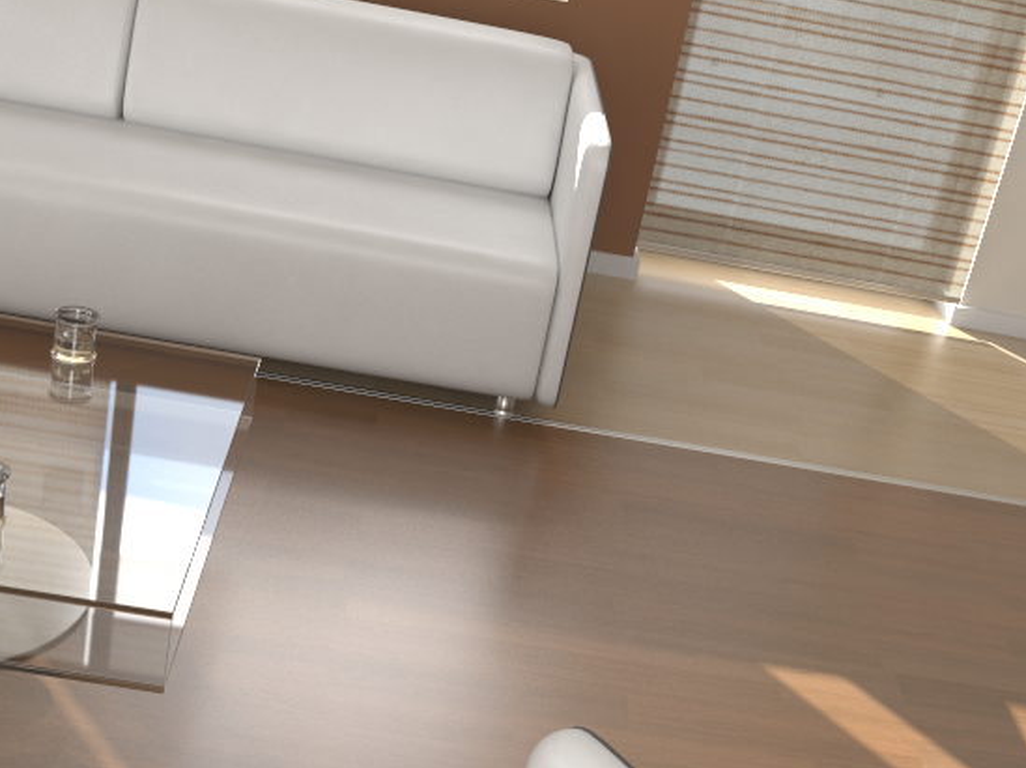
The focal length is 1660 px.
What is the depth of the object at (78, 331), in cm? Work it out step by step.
Edges: (76, 306), (76, 364)
Real size: about 10.0 cm
Size in pixels = 364 - 306 = 58 px
Depth = focal length * real size / size in pixels = 1660 * 10.0 / 58 = 286.2 cm
